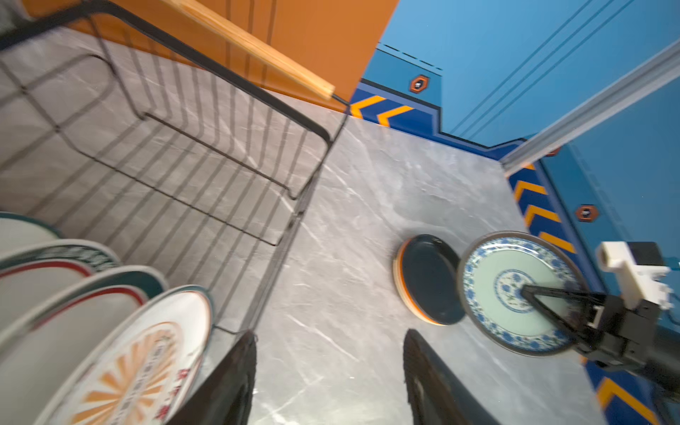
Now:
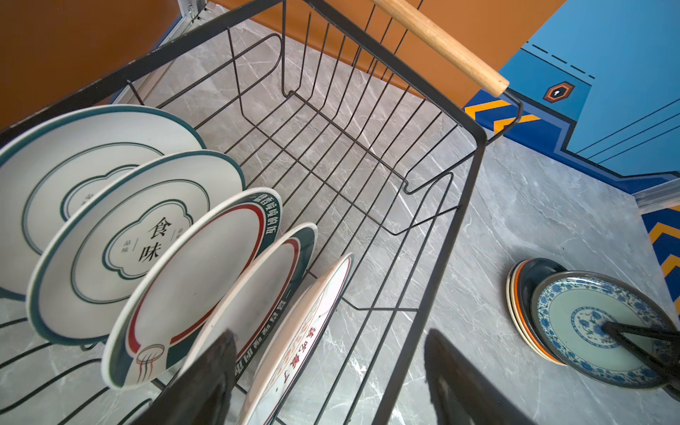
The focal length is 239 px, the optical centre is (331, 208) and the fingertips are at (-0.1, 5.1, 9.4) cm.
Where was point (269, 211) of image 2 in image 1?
[90, 260]
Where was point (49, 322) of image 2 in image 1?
out of view
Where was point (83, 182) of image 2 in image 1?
out of view
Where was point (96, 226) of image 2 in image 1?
out of view
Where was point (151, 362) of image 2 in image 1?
out of view
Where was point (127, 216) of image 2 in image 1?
out of view
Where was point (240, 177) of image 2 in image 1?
[44, 229]
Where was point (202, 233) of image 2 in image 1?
out of view
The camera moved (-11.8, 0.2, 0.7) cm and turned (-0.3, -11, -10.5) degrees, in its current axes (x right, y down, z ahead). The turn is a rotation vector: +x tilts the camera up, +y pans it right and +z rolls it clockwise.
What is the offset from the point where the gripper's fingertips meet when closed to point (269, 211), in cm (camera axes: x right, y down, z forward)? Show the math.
Match in image 1: (90, 260)
Lens distortion: small
With the camera's turn undone = (90, 260) rotated by (0.3, 11, 10.5) degrees = (164, 217)
Disparity in x = 164 - 269 = -105 px
Pixels from centre = 164 - 331 = -167 px
Depth = (focal length × move right - pixels from centre × move ahead) / disparity = (239 × (-11.8) - (-167) × 0.7) / (-105) = (-2820.2 - (-116.9)) / (-105) = -2703.3 / (-105) = 25.7 cm
Right of the camera = (x - centre x) × depth / focal length = (269 - 331) × 25.7 / 239 = -6.7 cm
Down from the camera = (y - centre y) × depth / focal length = (211 - 208) × 25.7 / 239 = 0.3 cm
From the fingertips = (right, down, depth) - fingertips = (-6.7, 0.3, 25.7) - (-0.1, 5.1, 9.4) = (-6.6, -4.8, 16.3) cm
Is that point where the fingertips would close? no
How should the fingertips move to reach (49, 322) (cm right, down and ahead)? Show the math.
Match in image 1: out of view, so can't triangulate
Depth by eye ≈ 16.4 cm
Right of the camera ≈ -19.5 cm
Down from the camera ≈ 7.3 cm
From the fingertips = (right, down, depth) - fingertips = (-19.5, 7.3, 16.4) - (-0.1, 5.1, 9.4) = (-19.4, 2.2, 7.0) cm
Is that point where the fingertips would close? no
